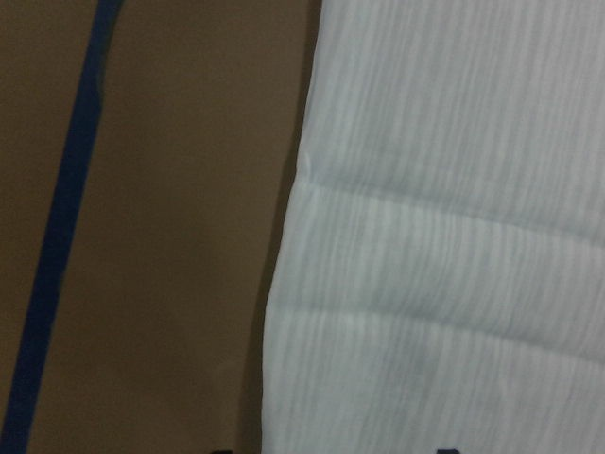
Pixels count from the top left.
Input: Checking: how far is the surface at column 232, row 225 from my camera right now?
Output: 0.151 m
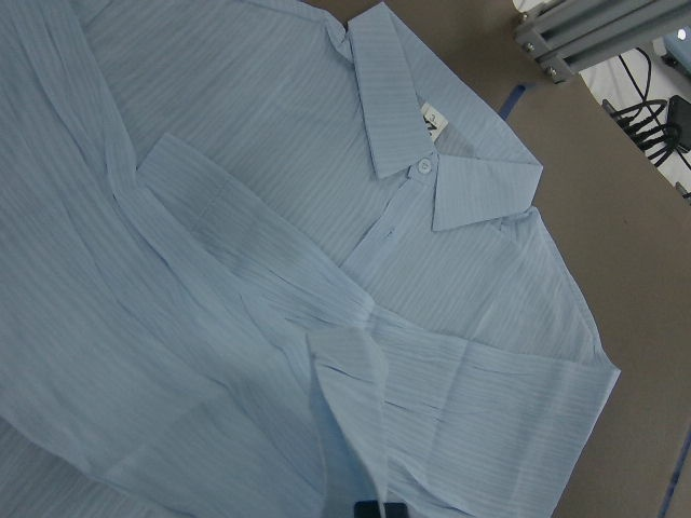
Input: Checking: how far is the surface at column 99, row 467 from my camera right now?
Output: 0.277 m
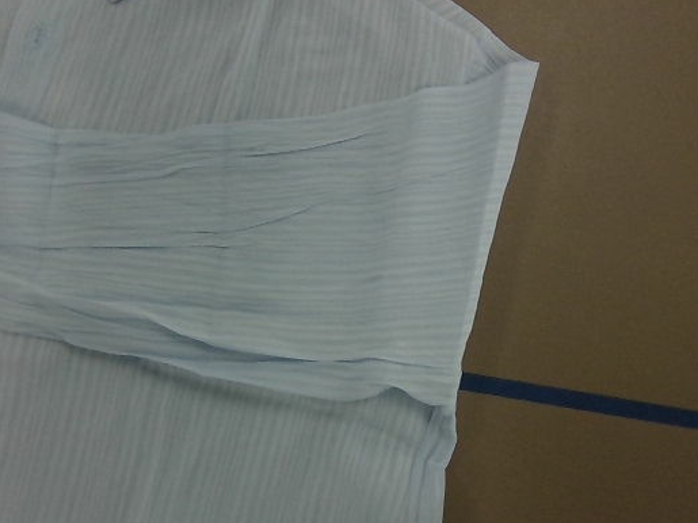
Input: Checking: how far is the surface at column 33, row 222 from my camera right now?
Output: 0.340 m
